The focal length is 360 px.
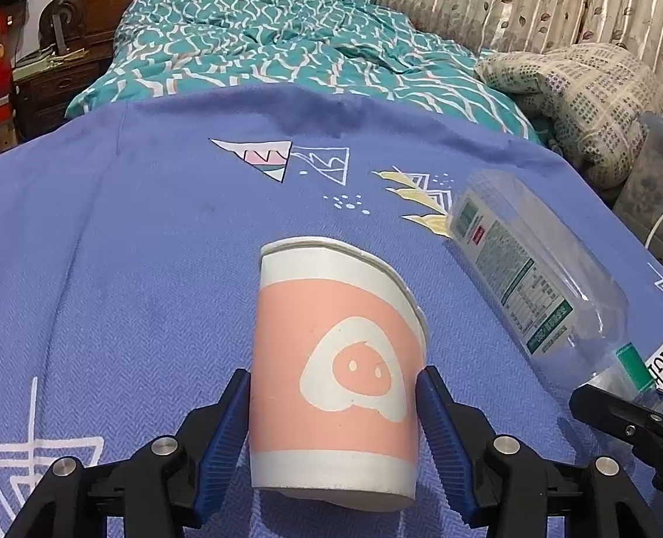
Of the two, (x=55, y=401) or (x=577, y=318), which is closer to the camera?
(x=55, y=401)

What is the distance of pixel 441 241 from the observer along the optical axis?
259mm

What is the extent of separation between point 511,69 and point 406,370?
80.2cm

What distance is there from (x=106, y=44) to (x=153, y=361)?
6.117 ft

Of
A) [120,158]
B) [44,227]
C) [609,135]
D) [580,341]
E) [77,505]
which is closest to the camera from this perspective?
[77,505]

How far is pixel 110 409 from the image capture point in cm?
12.4

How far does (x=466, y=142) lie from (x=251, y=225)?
33.9 centimetres

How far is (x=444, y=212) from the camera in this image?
295 mm

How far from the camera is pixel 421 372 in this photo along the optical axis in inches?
4.27

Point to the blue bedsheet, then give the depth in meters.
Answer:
(83, 278), 0.171 meters

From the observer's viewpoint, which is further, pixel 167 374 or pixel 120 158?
pixel 120 158

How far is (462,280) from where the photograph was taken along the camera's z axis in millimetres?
227

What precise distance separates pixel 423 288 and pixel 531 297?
68mm

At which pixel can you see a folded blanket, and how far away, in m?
(580, 92), 0.514 m

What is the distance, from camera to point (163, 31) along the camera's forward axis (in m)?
0.762

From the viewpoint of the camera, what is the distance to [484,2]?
3.760 ft

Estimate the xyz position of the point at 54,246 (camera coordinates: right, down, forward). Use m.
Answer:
(-0.184, -0.018, 0.186)

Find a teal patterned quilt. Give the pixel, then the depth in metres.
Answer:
[276,51], 0.825 metres

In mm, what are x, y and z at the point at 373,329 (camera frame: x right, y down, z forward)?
(13, 19, 111)

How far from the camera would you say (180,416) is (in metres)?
0.130
